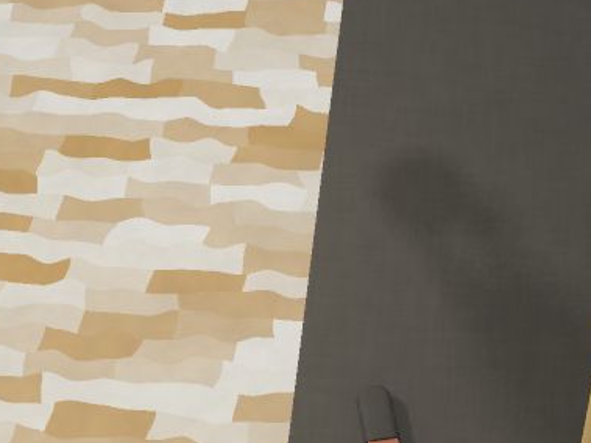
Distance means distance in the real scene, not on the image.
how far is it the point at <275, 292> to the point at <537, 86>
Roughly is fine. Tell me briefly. Straight line: 4 ft.
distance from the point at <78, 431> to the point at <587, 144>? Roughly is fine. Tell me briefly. Approximately 4 ft.
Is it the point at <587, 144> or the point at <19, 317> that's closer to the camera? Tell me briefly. Closer: the point at <587, 144>
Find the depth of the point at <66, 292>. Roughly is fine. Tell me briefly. Close to 7 ft.
